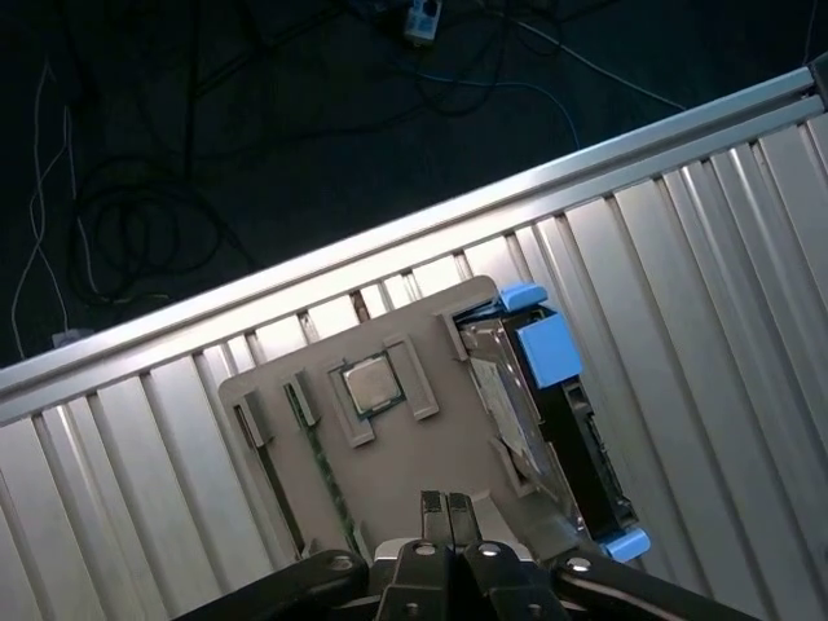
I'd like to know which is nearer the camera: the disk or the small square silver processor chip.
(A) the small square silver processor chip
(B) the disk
B
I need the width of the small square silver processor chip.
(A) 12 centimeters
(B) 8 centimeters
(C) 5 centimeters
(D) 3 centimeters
D
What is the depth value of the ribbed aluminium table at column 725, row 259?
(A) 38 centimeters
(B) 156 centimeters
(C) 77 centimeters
A
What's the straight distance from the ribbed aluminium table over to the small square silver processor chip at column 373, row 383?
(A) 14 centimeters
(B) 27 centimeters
B
